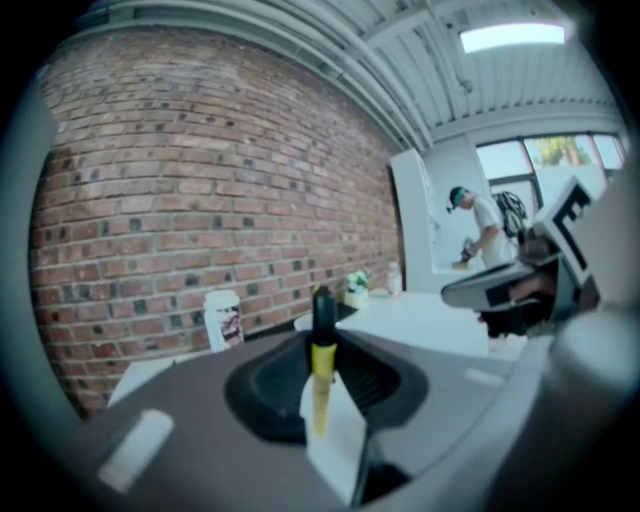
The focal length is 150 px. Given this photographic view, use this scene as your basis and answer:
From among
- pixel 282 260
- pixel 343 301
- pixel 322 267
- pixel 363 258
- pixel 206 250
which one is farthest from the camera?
pixel 363 258

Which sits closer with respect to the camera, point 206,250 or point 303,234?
point 206,250

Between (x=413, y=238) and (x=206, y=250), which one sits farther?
(x=413, y=238)

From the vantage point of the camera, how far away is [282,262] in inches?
22.28

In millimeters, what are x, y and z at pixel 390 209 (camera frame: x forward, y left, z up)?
(1260, -629, 428)

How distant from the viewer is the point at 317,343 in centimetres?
8.8

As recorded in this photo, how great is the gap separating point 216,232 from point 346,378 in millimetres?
503

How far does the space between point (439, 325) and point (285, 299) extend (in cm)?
55.1

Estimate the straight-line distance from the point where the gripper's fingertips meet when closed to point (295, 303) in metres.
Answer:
0.514

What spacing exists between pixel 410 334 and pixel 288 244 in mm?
525

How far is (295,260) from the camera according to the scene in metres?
0.604

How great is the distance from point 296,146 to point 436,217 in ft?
5.597

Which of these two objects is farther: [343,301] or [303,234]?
[343,301]

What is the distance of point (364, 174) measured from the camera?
1.001 m

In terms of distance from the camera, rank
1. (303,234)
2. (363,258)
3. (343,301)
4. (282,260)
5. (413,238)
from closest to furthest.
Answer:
(282,260) < (303,234) < (343,301) < (363,258) < (413,238)

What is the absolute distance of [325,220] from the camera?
723 millimetres

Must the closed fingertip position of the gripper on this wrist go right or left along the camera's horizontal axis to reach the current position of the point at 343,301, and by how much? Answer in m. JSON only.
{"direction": "right", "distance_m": 0.113}

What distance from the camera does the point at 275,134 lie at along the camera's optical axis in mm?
549

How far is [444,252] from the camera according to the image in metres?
1.869

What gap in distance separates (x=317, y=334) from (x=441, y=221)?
2593mm

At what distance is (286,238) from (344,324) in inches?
15.43

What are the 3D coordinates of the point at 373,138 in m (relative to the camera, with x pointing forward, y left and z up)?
(1.196, -0.509, 1.146)

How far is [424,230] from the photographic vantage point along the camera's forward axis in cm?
112.4

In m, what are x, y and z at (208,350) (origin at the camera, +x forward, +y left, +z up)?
(0.367, 0.355, -0.297)

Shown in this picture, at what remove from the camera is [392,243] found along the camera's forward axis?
1.238 meters

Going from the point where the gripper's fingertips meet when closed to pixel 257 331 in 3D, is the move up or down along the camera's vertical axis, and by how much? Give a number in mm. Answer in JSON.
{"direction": "down", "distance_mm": 208}

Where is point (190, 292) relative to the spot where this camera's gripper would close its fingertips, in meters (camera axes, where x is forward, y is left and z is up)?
(0.247, 0.391, -0.052)
